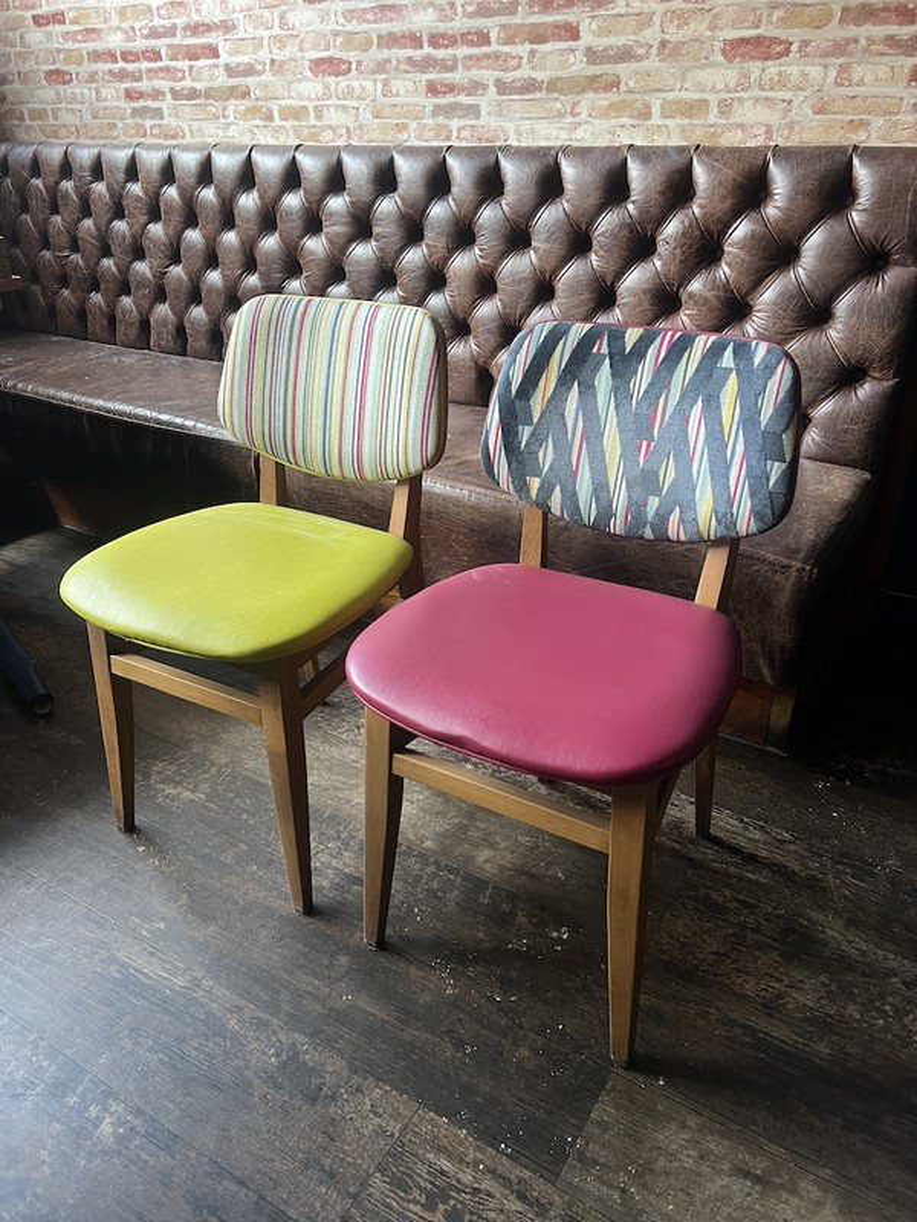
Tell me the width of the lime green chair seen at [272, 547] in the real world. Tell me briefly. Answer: 0.38 m wide.
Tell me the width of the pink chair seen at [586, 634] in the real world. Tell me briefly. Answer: 0.41 m wide.
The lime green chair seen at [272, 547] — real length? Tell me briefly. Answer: around 0.83 m
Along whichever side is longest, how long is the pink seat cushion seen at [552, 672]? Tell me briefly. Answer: About 0.46 m, I think.
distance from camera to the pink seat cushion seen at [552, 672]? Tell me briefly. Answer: Looks like 1.37 m.
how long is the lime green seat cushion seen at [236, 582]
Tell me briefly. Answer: Best guess, 0.48 m.
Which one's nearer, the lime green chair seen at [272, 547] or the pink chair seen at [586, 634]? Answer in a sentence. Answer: The nearer one is the pink chair.
